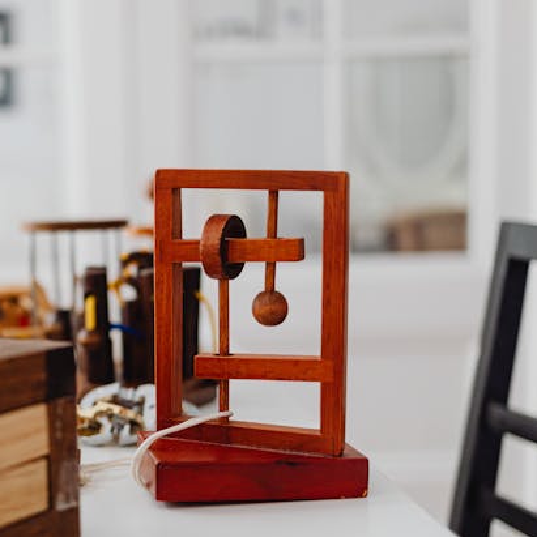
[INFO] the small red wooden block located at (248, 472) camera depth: 0.811 m.
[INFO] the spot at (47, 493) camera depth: 0.743 m.
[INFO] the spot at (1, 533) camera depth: 0.717 m.
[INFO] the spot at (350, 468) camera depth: 0.813 m.
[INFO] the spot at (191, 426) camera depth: 0.843 m.
